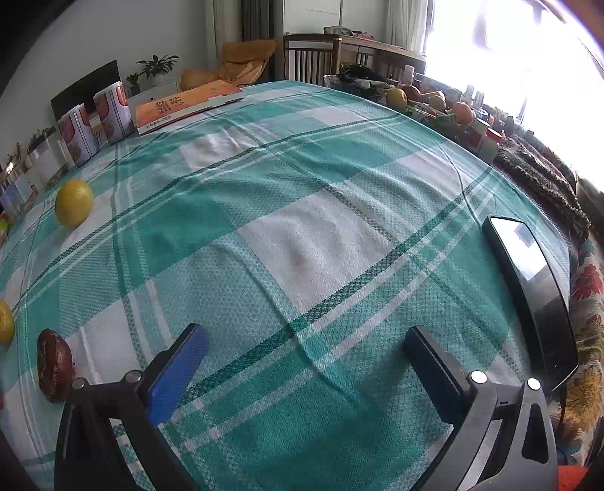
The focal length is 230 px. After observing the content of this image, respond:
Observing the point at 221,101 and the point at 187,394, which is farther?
the point at 221,101

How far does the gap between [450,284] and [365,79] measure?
726 millimetres

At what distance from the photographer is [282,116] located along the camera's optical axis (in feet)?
0.903

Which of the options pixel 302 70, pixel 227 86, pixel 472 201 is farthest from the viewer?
pixel 302 70

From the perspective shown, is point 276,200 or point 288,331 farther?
point 276,200

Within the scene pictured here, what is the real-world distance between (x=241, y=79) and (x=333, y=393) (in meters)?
1.794

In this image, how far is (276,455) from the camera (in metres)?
0.073

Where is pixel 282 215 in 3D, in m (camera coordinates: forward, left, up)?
(0.158, 0.016, 0.031)

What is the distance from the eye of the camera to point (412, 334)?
98mm

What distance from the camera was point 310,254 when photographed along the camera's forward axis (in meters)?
0.138

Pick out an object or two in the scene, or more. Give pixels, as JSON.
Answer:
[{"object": "yellow fruit", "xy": [73, 203]}, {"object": "dark fruit", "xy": [53, 362]}, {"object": "phone", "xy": [528, 291]}]

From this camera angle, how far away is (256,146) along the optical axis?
0.218m

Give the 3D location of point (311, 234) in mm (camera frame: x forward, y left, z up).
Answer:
(147, -4, 16)

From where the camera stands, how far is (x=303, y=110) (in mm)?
294

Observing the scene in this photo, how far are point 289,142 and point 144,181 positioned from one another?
159mm

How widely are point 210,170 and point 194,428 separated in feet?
0.664

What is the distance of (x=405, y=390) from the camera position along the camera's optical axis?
9.1cm

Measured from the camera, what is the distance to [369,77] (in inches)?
21.61
